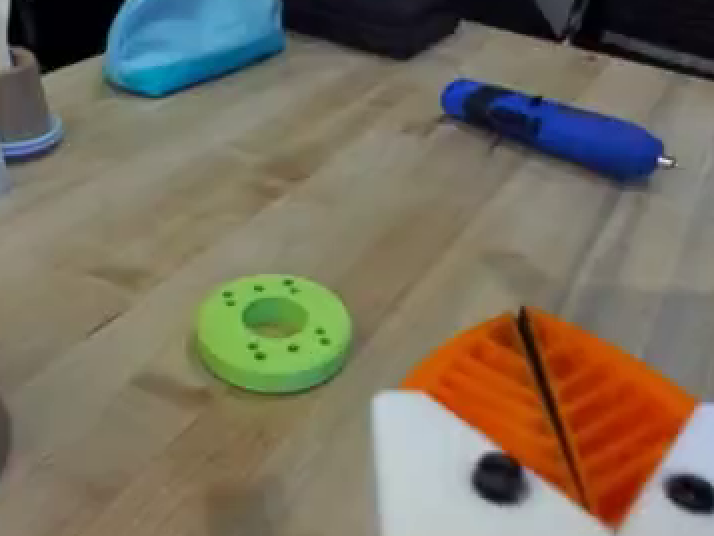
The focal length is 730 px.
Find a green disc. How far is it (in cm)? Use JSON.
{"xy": [273, 327], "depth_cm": 43.4}
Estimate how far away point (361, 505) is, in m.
0.342
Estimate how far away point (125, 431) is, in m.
0.366
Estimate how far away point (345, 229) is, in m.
0.535
